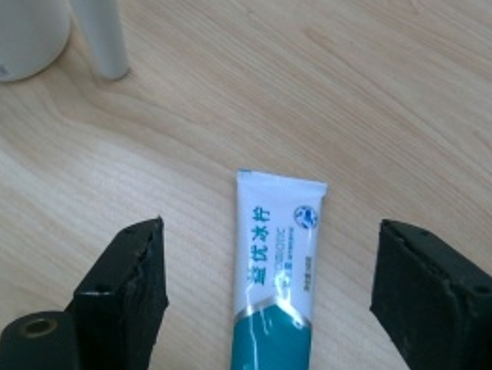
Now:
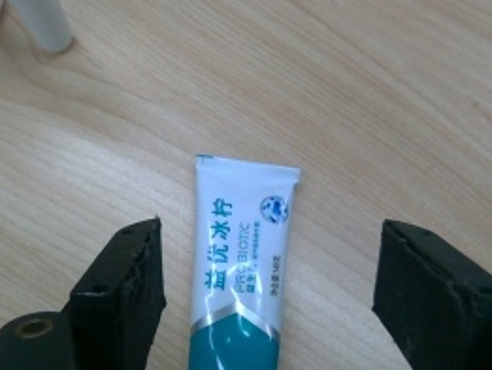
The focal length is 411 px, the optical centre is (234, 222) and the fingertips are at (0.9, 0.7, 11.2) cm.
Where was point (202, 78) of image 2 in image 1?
[240, 104]
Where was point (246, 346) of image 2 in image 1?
[283, 334]
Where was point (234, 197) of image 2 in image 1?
[271, 206]
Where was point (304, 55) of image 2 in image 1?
[327, 88]
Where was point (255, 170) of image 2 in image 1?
[288, 184]
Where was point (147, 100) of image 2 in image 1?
[192, 122]
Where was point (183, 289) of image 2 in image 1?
[223, 285]
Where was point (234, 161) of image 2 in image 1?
[270, 176]
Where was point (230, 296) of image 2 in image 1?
[269, 290]
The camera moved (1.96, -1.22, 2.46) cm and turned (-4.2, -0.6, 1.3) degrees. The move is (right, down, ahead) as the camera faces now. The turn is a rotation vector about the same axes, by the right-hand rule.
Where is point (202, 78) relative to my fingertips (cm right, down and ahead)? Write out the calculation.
Match in image 1: (240, 104)
Lens distortion: small
Without the rotation = (240, 104) rotated by (4.2, 0.6, -1.3) degrees = (241, 70)
Parallax in x = 241 - 202 = 39 px
Pixels from centre = 241 - 234 = 7 px
Depth = (focal length * move right - pixels from centre * move ahead) / parallax = (411 * 1.96 - 7 * 2.46) / 39 = (805.56 - 17.22) / 39 = 788.34 / 39 = 20.2 cm
Right of the camera = (x - centre x) * depth / focal length = (202 - 234) * 20.2 / 411 = -1.6 cm
Down from the camera = (y - centre y) * depth / focal length = (78 - 222) * 20.2 / 411 = -7.1 cm
Offset = (right, down, depth) - fingertips = (-1.6, -7.1, 20.2) - (0.9, 0.7, 11.2) = (-2.5, -7.8, 9.0) cm
If I closed now, would that point be between the fingertips? no
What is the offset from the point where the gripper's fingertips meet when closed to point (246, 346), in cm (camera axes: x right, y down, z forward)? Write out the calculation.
Match in image 1: (283, 334)
Lens distortion: small
Without the rotation = (283, 334) rotated by (4.2, 0.6, -1.3) degrees = (289, 301)
Parallax in y = 301 - 346 = -45 px
Pixels from centre = 301 - 222 = 79 px
Depth = (focal length * move down - pixels from centre * move ahead) / parallax = (411 * (-1.22) - 79 * 2.46) / (-45) = (-501.42 - 194.34) / (-45) = -695.76 / (-45) = 15.5 cm
Right of the camera = (x - centre x) * depth / focal length = (246 - 234) * 15.5 / 411 = 0.5 cm
Down from the camera = (y - centre y) * depth / focal length = (346 - 222) * 15.5 / 411 = 4.7 cm
Offset = (right, down, depth) - fingertips = (0.5, 4.7, 15.5) - (0.9, 0.7, 11.2) = (-0.4, 4.0, 4.3) cm
If I closed now, would that point be between the fingertips? no
